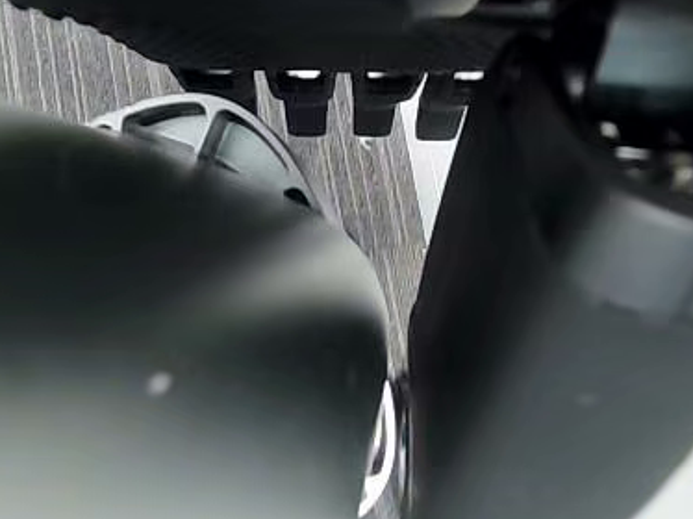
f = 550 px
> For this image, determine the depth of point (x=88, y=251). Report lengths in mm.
67 mm.
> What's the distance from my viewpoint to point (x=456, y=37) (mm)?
61 mm.
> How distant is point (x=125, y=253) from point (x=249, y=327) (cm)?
1.9 cm.
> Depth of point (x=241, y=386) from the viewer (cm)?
7.2 cm.
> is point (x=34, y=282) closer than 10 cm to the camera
Yes.
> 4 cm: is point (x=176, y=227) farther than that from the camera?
Yes.
